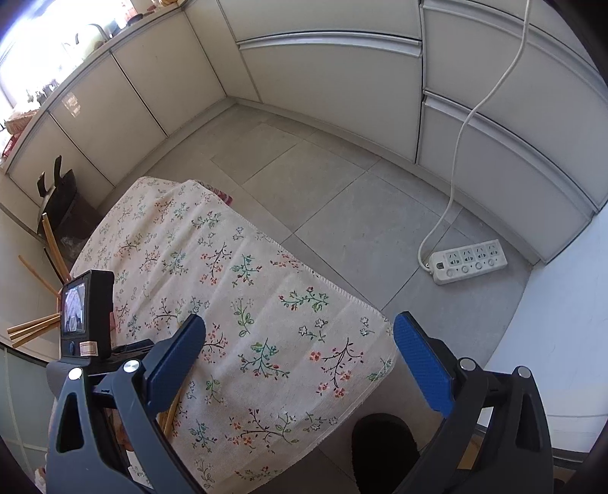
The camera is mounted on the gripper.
Could you estimate how far pixel x=337, y=150 is from the camera?
72.4 cm

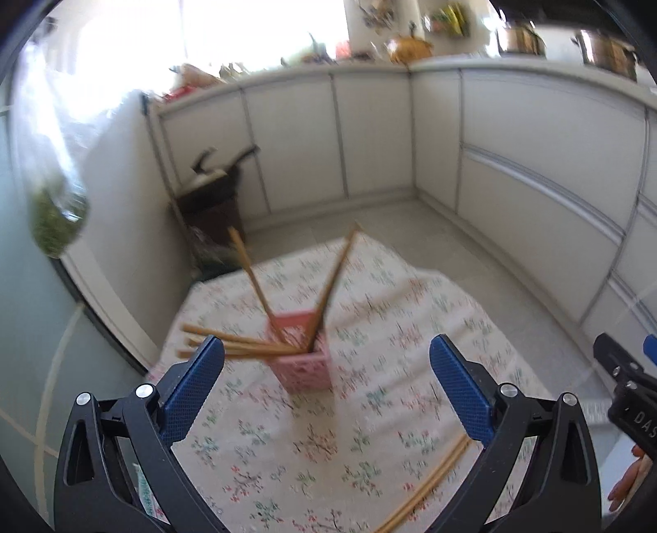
Could you estimate how far pixel x=127, y=383 is from the camera?
32.6 cm

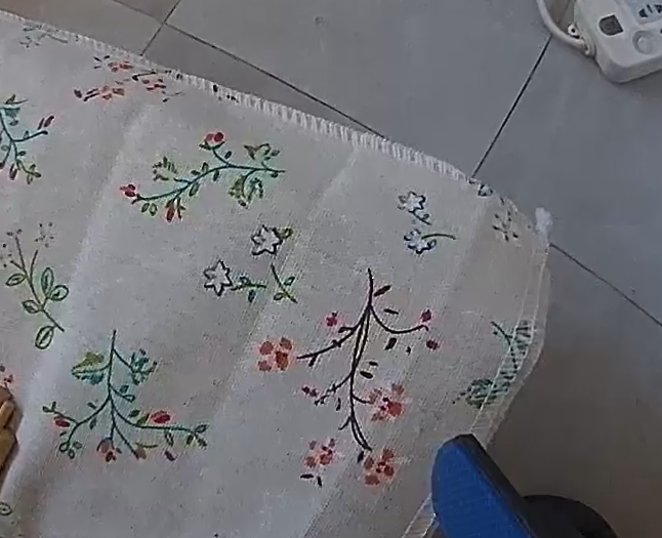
Could you estimate how far pixel x=258, y=471 is from the camera?
18.0 cm

